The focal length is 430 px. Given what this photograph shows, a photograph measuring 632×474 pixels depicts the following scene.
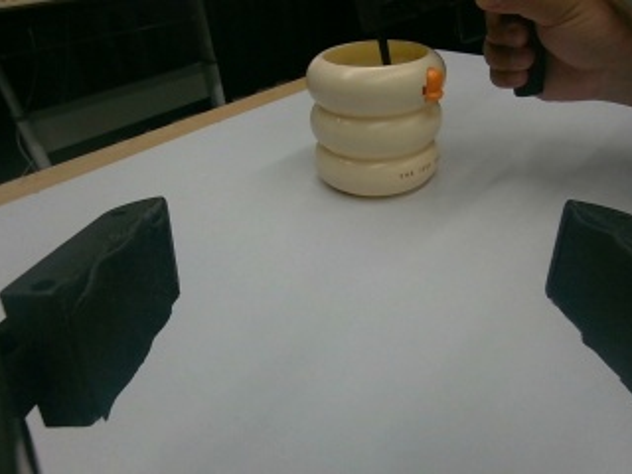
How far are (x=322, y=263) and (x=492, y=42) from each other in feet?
0.658

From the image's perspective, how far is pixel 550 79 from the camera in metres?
0.308

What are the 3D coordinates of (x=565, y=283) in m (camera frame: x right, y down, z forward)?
(0.052, 0.010, 0.086)

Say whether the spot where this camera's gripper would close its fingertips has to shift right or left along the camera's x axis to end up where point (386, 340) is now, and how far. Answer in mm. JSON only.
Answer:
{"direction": "right", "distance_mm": 23}

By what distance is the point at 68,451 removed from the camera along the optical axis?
0.189 metres

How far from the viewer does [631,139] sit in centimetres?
39.2

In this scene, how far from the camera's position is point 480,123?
44.9cm

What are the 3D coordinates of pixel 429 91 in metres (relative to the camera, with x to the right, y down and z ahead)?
(0.078, -0.099, 0.290)

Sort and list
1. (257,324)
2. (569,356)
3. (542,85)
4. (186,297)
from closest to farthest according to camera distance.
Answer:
(569,356) < (257,324) < (186,297) < (542,85)

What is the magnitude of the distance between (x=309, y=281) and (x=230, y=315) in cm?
5.2

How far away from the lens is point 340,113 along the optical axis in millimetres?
307

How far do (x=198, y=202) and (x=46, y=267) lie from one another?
0.296 metres

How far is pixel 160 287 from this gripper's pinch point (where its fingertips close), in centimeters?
5.1

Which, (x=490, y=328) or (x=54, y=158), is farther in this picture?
(x=54, y=158)

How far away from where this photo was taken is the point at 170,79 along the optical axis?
1.842 m

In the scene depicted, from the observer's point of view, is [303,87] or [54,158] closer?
[303,87]

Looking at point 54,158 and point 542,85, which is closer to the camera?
point 542,85

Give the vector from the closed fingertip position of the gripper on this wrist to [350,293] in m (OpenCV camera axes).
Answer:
(0.007, 0.031, 0.144)

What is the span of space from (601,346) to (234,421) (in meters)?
0.159

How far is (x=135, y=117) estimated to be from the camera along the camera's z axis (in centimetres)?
181.0

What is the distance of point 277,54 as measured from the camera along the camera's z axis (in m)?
2.122

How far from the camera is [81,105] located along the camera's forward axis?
165.8 cm

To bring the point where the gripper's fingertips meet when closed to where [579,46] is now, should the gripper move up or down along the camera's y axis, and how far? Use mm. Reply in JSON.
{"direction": "up", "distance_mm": 124}

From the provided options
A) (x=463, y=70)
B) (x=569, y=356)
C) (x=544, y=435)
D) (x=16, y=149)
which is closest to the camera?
(x=544, y=435)

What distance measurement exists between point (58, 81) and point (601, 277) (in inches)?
76.97

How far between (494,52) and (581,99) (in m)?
0.077

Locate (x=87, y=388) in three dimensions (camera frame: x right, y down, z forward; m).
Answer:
(-0.037, 0.025, 0.071)
